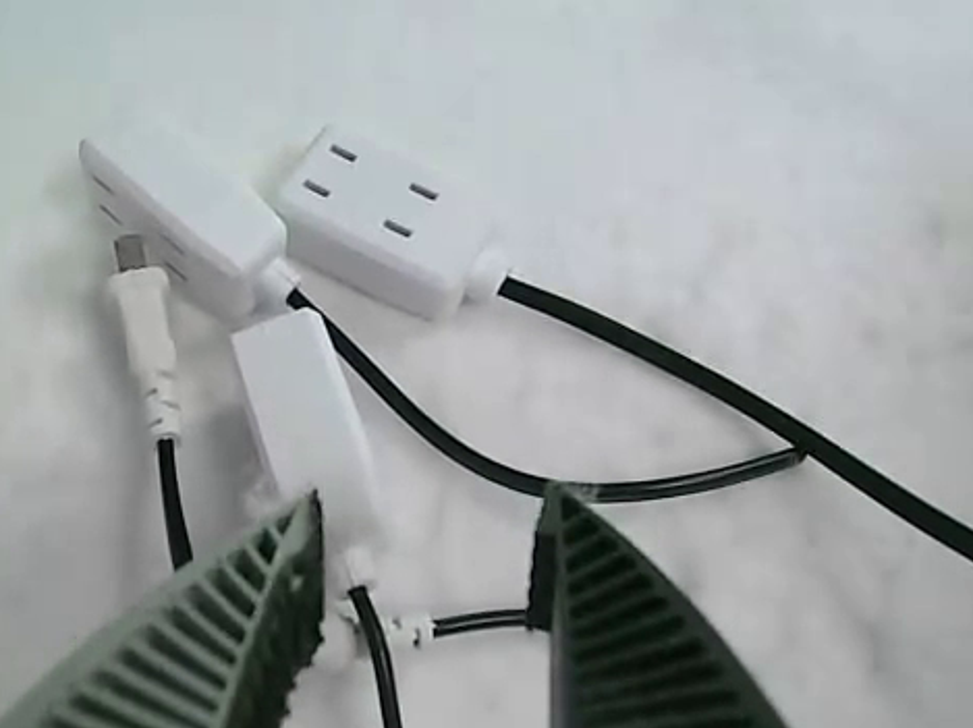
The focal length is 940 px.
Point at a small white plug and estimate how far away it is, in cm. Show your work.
Pixel: (378, 222)
Opposite edges: (288, 178), (501, 281)
Span in pixels = √((501 - 288)² + (281 - 178)²) = 237 px
Actual span ≈ 4.9 cm
Depth = focal length × actual span / span in pixels = 940 × 4.9 / 237 = 19.4 cm
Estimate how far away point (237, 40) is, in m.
0.234
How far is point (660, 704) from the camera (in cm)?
9.0
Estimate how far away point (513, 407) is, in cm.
19.1
